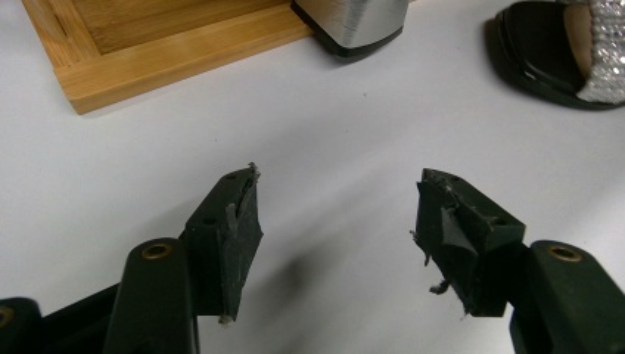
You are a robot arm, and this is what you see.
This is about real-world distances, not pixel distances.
- Please determine how far apart the spot at x=44, y=170 and the spot at x=164, y=177 are.
- 1.9 inches
- depth of the spot at x=236, y=252
- 3.2 inches
- does the spot at x=409, y=33 exceed 10 inches in distance from the camera
Return a boolean.
- false
- Quick one: depth of the spot at x=44, y=170?
- 5.2 inches
- is the spot at x=537, y=213 closer than 10 inches to the camera
Return a boolean.
- true
- How far off is the spot at x=36, y=221 from whoever took this picture?
- 4.9 inches
- For the log: distance between the spot at x=236, y=252 and the spot at x=496, y=127?
- 6.9 inches
